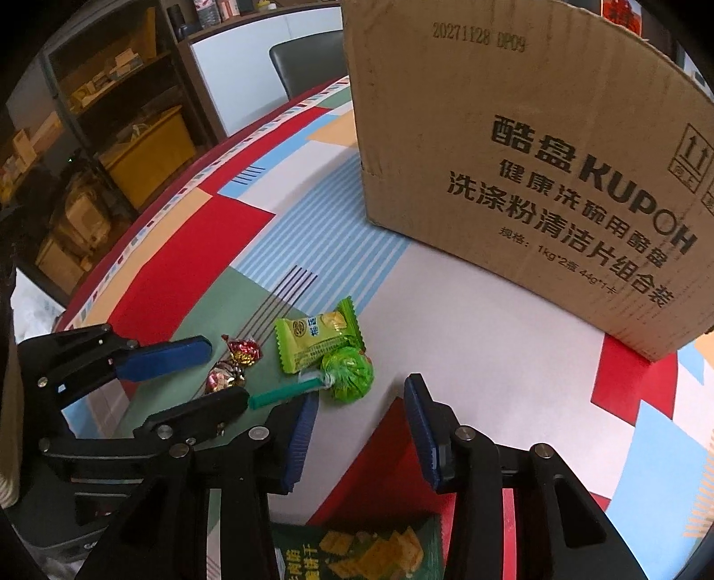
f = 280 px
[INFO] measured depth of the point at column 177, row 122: 636mm
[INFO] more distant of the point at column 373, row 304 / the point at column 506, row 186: the point at column 373, row 304
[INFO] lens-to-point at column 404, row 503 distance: 102mm
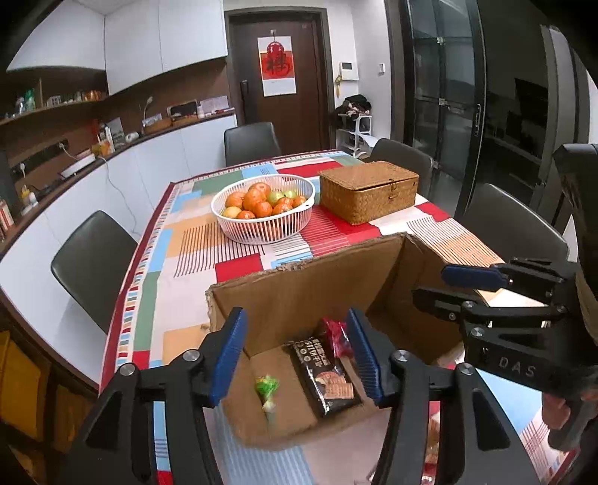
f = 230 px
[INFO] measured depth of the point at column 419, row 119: 1397mm
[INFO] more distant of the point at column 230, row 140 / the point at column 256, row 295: the point at column 230, row 140
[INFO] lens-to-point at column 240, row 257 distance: 473mm
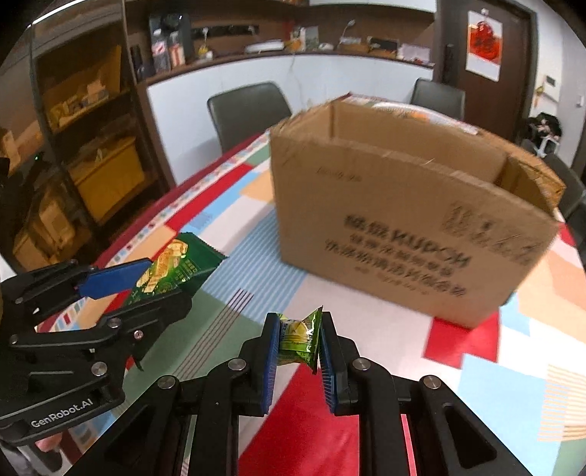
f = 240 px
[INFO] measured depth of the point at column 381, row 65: 1384mm
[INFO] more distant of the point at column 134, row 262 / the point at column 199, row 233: the point at column 199, row 233
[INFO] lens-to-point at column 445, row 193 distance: 121mm
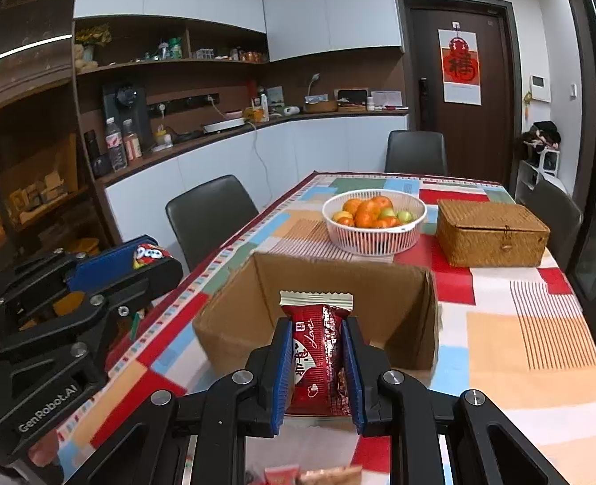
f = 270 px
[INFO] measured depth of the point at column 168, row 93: 1385mm
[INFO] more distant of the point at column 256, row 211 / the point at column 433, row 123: the point at column 433, row 123
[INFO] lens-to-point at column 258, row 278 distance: 377mm
